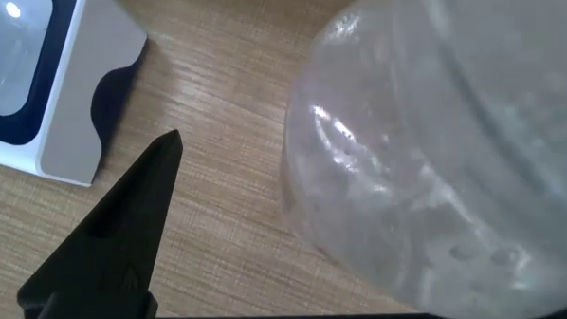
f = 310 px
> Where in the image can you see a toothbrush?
not found
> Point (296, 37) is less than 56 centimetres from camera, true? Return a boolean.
true
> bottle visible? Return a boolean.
true
